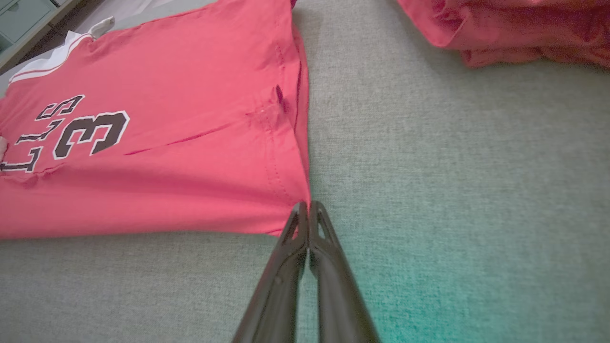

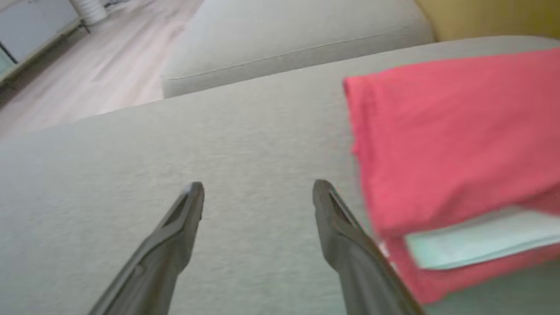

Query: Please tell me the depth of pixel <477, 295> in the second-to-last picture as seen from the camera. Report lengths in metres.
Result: ~0.094 m
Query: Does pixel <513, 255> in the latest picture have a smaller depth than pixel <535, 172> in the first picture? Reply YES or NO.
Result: NO
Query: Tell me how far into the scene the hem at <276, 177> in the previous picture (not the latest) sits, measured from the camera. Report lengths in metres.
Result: ~0.120 m
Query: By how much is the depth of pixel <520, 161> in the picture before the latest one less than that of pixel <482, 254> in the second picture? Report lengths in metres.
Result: 0.032 m
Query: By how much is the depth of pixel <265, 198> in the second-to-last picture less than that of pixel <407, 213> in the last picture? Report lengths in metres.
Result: 0.026 m
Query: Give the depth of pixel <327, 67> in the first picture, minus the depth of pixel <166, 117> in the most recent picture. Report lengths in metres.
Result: -0.194 m
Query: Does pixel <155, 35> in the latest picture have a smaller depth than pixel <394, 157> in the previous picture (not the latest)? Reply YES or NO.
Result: NO
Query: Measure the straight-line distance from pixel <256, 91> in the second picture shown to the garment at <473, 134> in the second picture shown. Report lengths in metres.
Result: ~0.251 m
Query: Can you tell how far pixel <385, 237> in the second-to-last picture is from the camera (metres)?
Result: ~0.111 m
